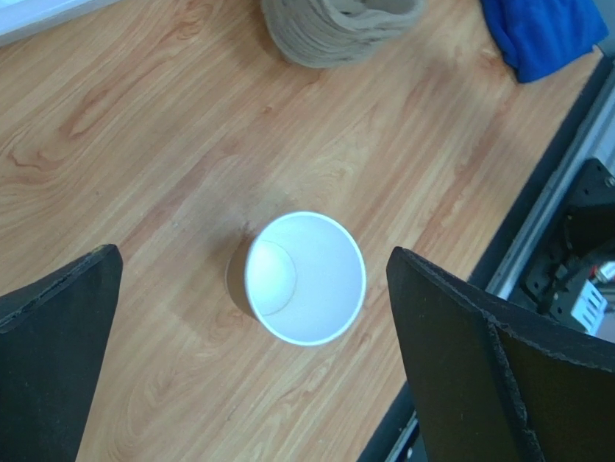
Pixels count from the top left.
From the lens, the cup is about 0.395 meters away.
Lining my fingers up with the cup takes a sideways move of 0.041 meters right.
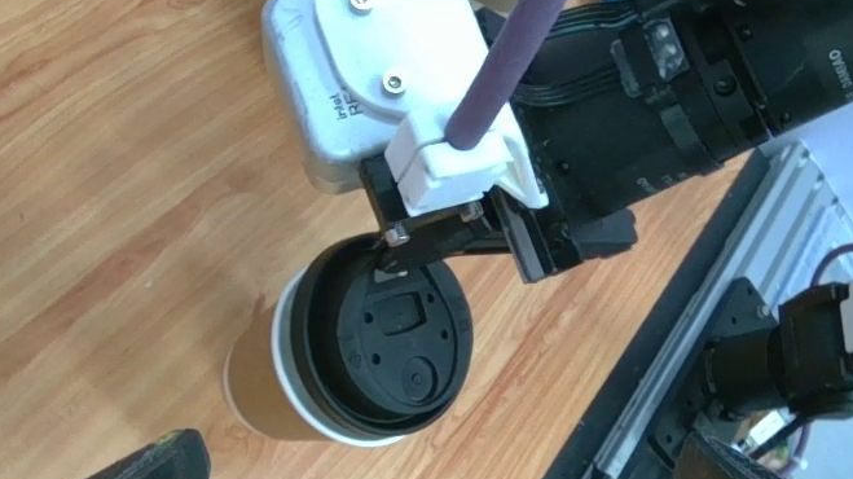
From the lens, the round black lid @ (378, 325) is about 0.346 meters away.
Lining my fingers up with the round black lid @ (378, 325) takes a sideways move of 0.028 meters left.
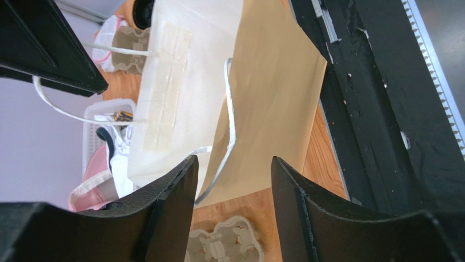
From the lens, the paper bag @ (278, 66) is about 0.261 meters away.
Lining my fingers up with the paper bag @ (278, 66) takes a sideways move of 0.047 meters right.
